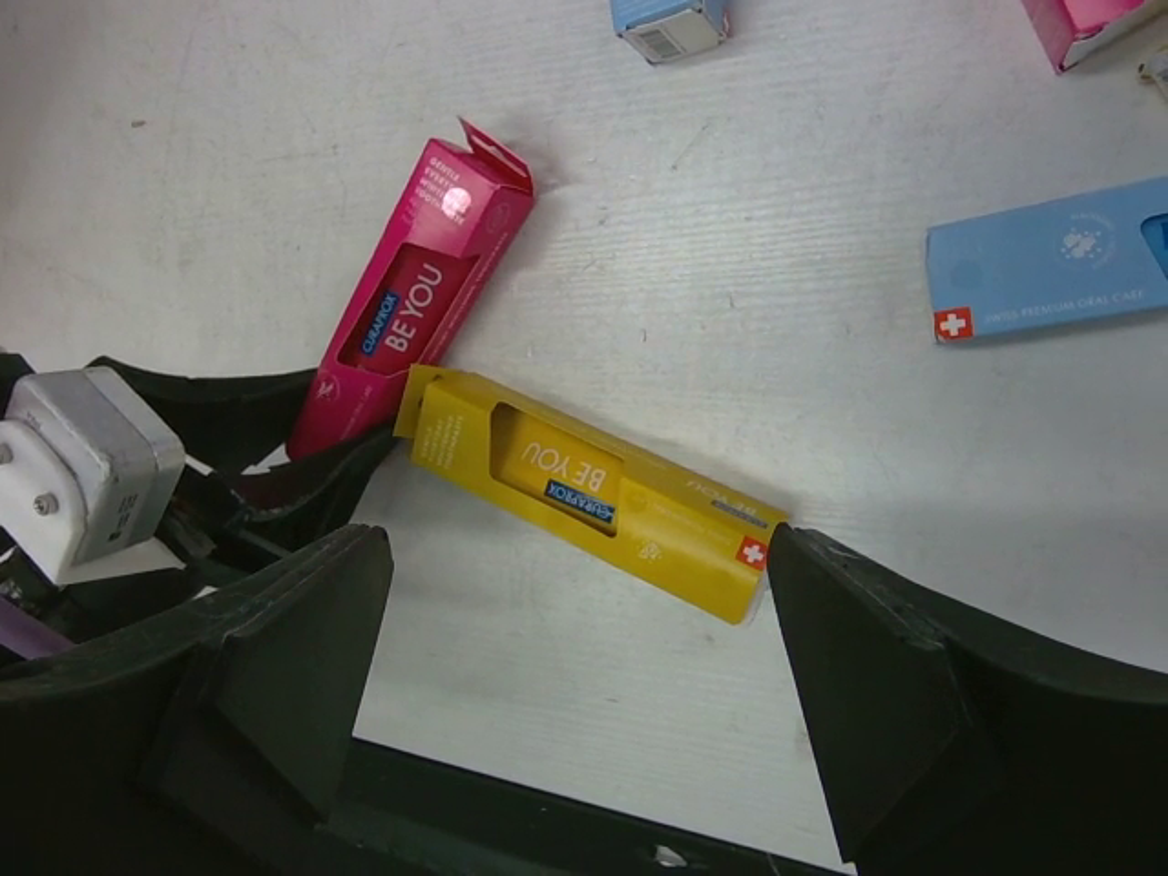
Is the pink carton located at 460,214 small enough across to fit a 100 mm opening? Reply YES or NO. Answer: YES
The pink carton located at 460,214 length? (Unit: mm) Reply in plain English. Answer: Estimated 144 mm.
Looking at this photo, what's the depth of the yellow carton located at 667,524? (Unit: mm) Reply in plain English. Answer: Roughly 271 mm from the viewpoint.
